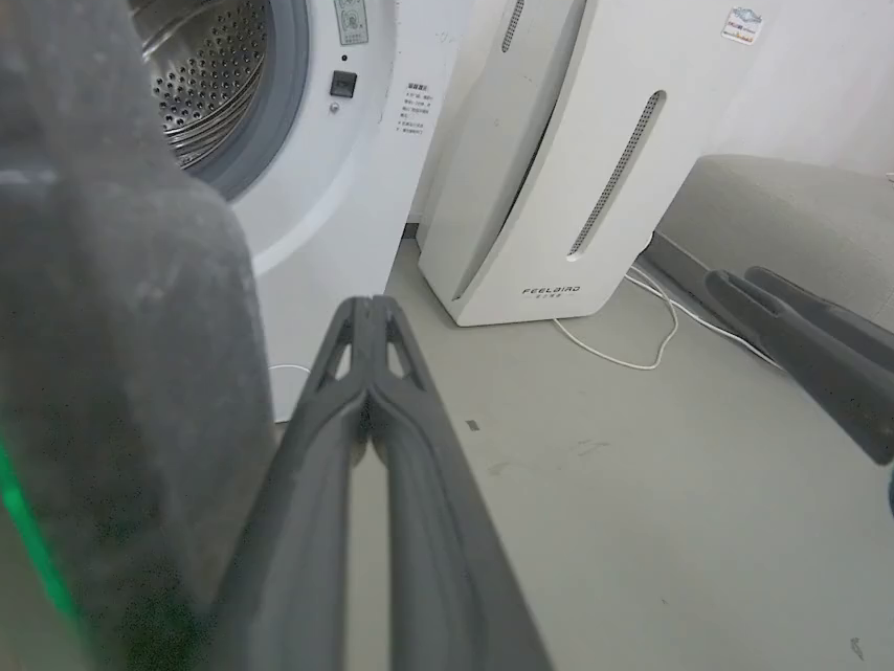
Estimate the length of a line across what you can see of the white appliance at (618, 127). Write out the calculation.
Physical size ≈ 39.0 cm
Edge pixels: (482, 68), (693, 160)
Size in pixels = √((693 − 482)² + (160 − 68)²) = 230 px
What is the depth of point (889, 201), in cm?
110.9
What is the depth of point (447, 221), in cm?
101.8
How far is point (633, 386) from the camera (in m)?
0.974
